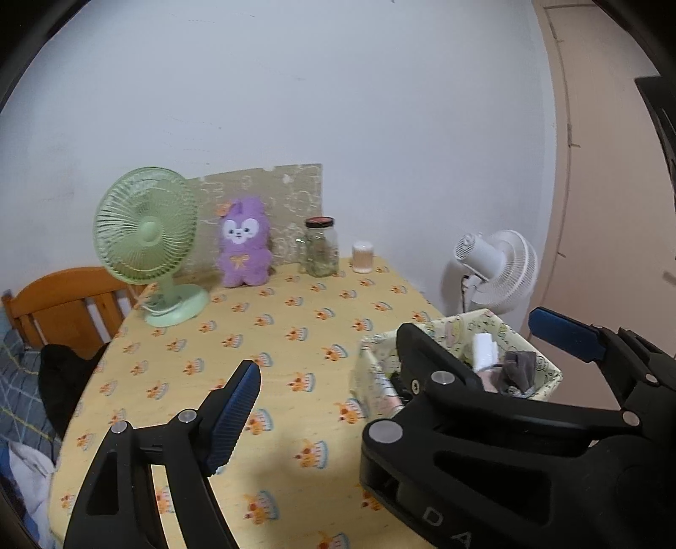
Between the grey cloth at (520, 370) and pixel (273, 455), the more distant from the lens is pixel (273, 455).
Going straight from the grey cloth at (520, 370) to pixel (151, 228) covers 0.547 meters.
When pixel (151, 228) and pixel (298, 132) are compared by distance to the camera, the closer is pixel (151, 228).
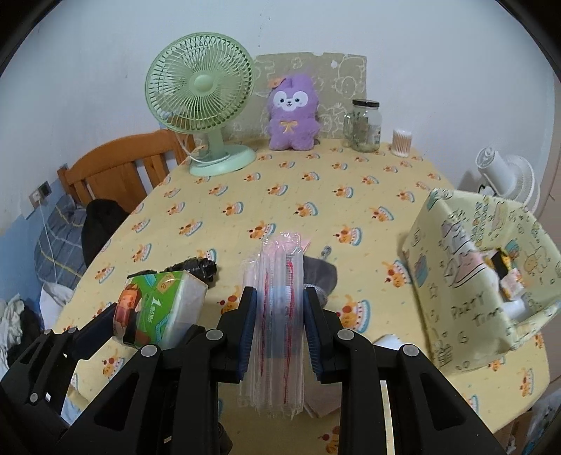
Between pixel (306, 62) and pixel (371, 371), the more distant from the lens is pixel (306, 62).
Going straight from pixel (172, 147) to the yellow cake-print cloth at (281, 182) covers 0.482 meters.
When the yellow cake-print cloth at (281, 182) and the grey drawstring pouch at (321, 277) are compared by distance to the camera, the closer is the grey drawstring pouch.
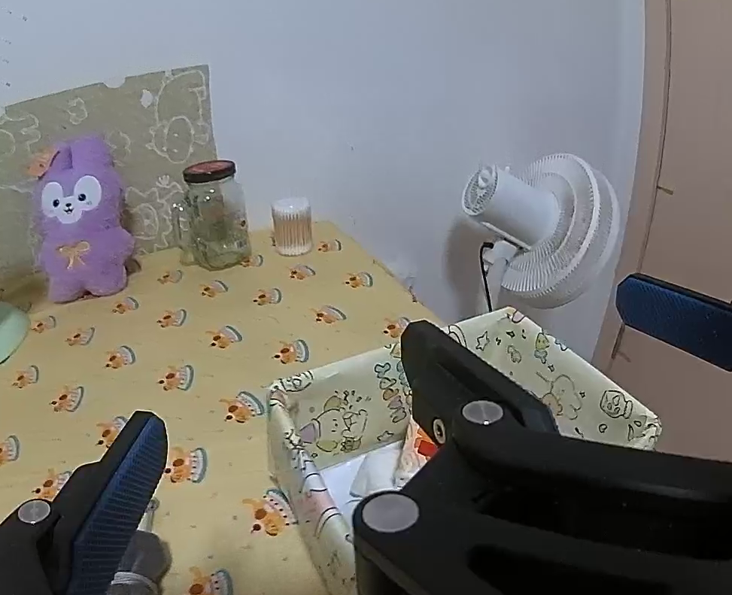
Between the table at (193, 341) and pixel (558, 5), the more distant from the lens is pixel (558, 5).
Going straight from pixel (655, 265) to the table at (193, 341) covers 1.157 meters.
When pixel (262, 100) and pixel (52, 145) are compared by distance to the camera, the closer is pixel (52, 145).
